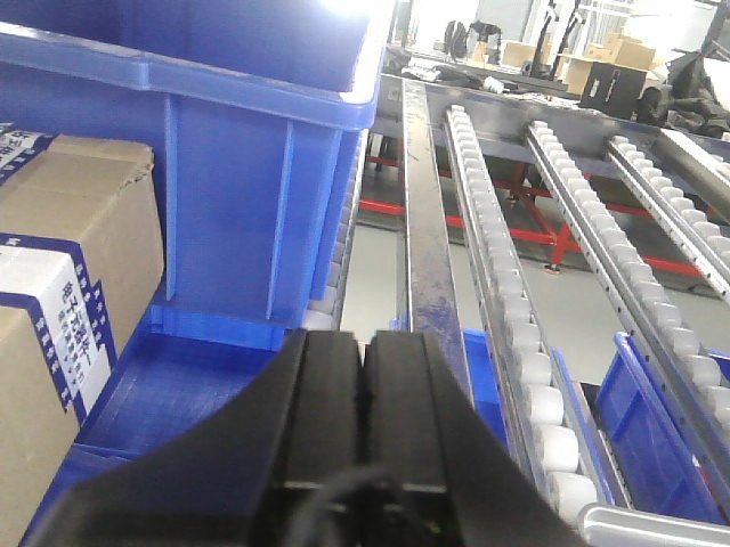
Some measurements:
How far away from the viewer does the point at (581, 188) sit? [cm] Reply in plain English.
The distance from the camera to the point at (581, 188) is 77.1 cm.

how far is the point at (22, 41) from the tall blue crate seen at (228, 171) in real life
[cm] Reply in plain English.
Straight-line distance, the tall blue crate seen at (228, 171) to the point at (22, 41): 11.7 cm.

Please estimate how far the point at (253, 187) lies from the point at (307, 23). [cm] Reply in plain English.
Between the point at (253, 187) and the point at (307, 23), the distance is 42.7 cm.

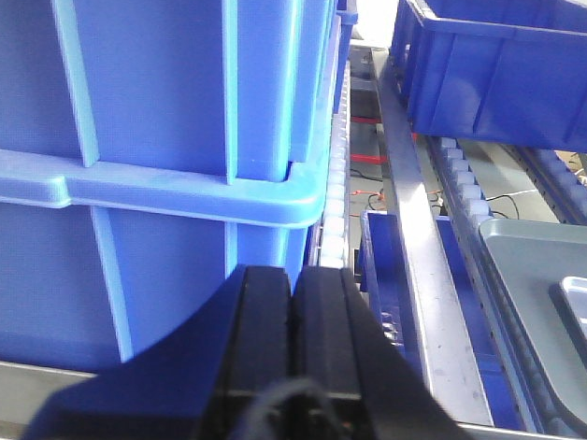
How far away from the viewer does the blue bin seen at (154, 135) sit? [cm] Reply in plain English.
The distance from the camera to the blue bin seen at (154, 135) is 22.0 cm.

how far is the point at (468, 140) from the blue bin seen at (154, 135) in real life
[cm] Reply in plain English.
Straight-line distance, the blue bin seen at (154, 135) to the point at (468, 140): 61.1 cm.

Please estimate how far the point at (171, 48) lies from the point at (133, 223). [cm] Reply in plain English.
Between the point at (171, 48) and the point at (133, 223), the distance is 9.4 cm.

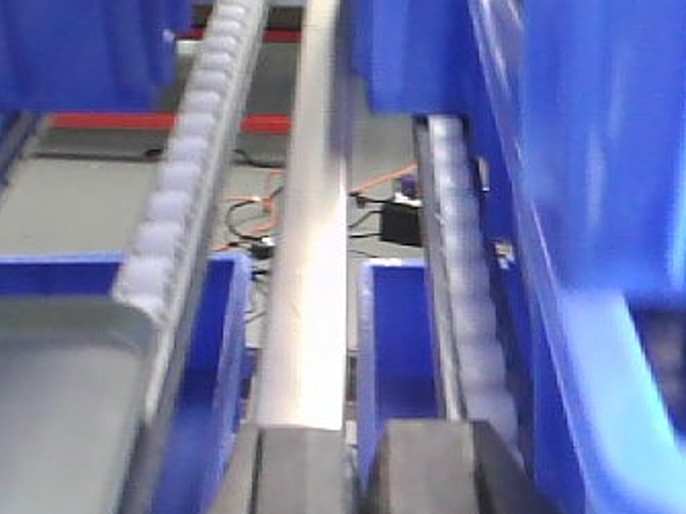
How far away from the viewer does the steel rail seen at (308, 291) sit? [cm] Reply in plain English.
The distance from the camera to the steel rail seen at (308, 291) is 49.6 cm.

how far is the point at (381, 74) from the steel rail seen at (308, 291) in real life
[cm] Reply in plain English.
Straight-line distance, the steel rail seen at (308, 291) to the point at (381, 74): 25.1 cm.

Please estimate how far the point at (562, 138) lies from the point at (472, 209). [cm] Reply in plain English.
Between the point at (562, 138) and the point at (472, 209), the distance is 37.1 cm.

